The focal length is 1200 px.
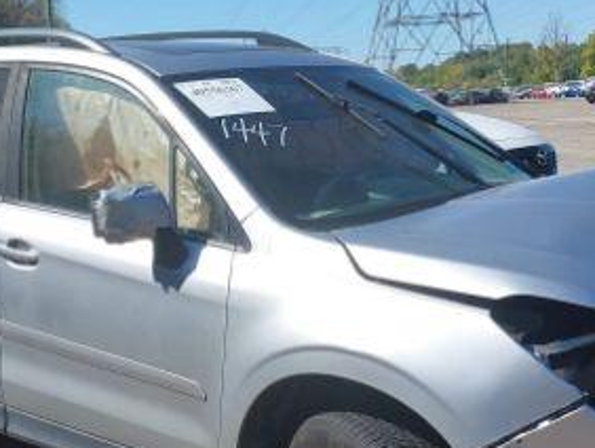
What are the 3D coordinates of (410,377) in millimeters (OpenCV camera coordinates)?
(305, 414, 3244)

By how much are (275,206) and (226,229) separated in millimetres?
174

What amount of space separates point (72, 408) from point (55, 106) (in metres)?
1.17

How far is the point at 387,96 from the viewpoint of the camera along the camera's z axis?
4957 mm

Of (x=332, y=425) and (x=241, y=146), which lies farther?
(x=241, y=146)

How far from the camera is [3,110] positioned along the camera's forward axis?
4.81 meters

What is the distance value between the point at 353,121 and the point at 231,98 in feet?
1.66

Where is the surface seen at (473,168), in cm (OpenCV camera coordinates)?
(67, -21, 463)

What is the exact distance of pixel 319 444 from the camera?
11.5 feet

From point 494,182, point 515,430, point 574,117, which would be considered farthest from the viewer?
point 574,117

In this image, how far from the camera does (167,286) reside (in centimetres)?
395

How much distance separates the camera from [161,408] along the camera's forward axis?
13.2 ft

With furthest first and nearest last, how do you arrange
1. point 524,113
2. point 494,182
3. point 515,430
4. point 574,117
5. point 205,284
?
point 524,113 → point 574,117 → point 494,182 → point 205,284 → point 515,430

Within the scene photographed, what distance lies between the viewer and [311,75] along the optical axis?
4.79m

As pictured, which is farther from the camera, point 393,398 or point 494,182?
point 494,182

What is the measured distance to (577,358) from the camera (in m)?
3.17

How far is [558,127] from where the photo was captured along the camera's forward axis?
113 ft

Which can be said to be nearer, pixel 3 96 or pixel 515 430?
pixel 515 430

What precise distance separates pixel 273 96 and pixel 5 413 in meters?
1.63

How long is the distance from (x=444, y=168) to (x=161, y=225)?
1179 millimetres

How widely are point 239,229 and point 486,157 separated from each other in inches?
56.3

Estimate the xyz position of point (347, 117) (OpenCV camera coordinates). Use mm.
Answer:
(186, -401, 4570)

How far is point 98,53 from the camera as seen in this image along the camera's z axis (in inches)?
178
